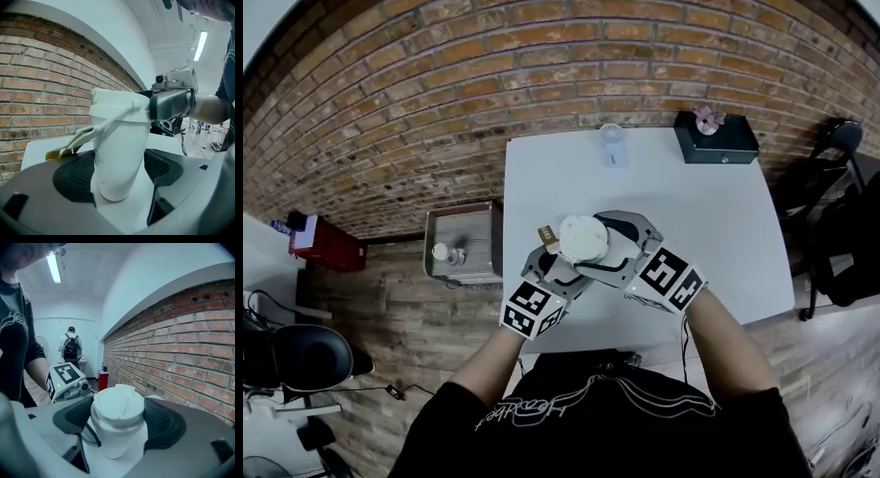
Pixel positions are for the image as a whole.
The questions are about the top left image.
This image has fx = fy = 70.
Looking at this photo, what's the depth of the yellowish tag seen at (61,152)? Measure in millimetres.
Approximately 52mm.
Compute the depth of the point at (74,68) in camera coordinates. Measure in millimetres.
The depth is 341mm.
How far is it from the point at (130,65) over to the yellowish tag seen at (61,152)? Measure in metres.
~0.824m
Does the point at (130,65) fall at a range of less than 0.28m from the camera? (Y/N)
N
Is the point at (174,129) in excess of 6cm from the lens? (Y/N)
Y
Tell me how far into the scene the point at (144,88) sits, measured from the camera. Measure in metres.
Looks like 1.203m.
